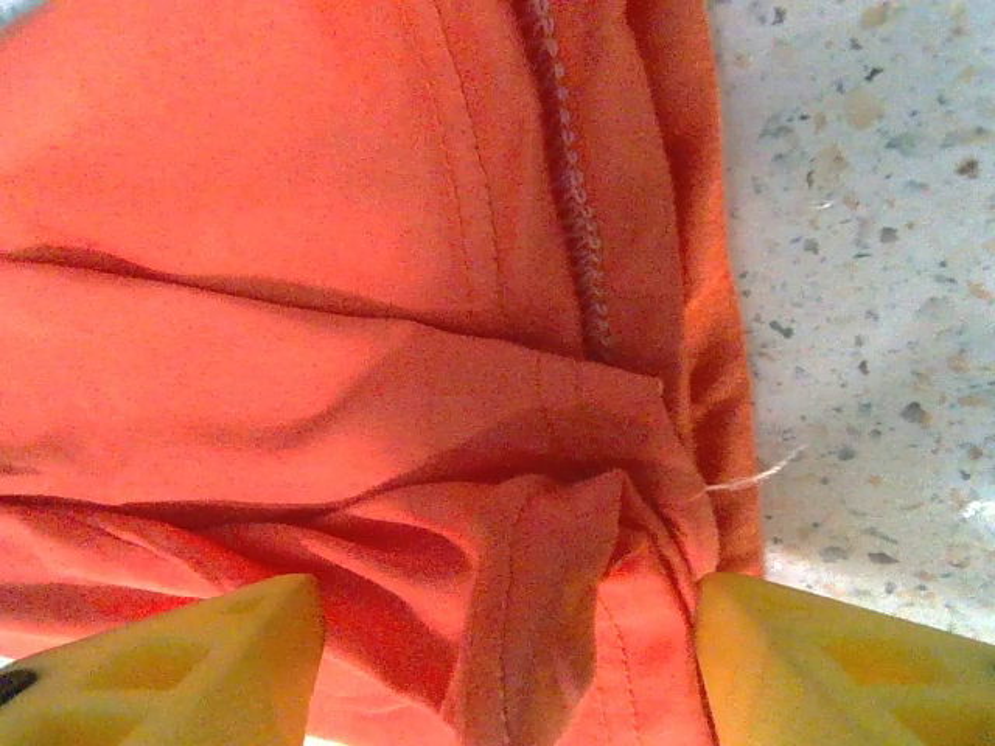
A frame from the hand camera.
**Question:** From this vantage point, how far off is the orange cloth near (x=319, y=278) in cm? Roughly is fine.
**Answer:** 11

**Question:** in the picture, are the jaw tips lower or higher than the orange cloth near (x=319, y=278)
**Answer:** lower

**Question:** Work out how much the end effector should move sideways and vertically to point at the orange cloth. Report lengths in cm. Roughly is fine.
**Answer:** 4 to the left and 4 up

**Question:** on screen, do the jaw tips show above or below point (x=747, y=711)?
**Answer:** above

